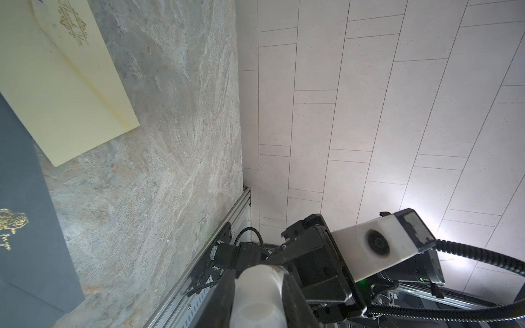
The cream envelope sits 18.5 centimeters from the camera.
Measured left/right from the fingertips, the cream envelope sits 18.9 centimeters to the left.
The gripper, to aim squarely at the cream envelope, must move in the image up.
